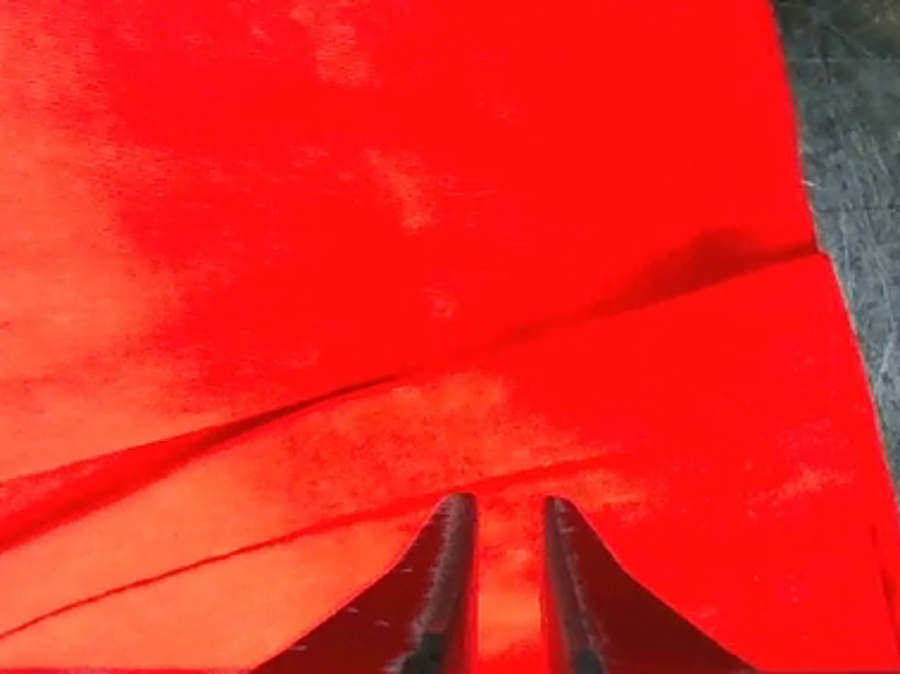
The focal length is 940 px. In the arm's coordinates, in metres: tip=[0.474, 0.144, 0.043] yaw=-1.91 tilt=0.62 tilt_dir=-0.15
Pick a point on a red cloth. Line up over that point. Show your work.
Red cloth: at (246, 186)
Going straight down, the gripper lands at: (527, 462)
Gap right in the picture ≈ -0.051 m
Gap up in the picture ≈ 0.050 m
Picture right, in the arm's axes = (cos(yaw), sin(yaw)) = (cos(-1.91), sin(-1.91)) = (-0.333, -0.943)
Picture up, in the arm's axes = (-sin(yaw), cos(yaw)) = (0.943, -0.333)
Move = gap right * picture right + gap up * picture up = -0.051 * (-0.333, -0.943) + 0.050 * (0.943, -0.333) = (0.064, 0.031) m
New position = tip + move = (0.474, 0.144) + (0.064, 0.031) = (0.538, 0.175) m
Length of the move = sqrt(0.064^2 + 0.031^2) = 0.071 m
Lined up before moving (within 0.02 m)? 0.071 >= 0.02, so no
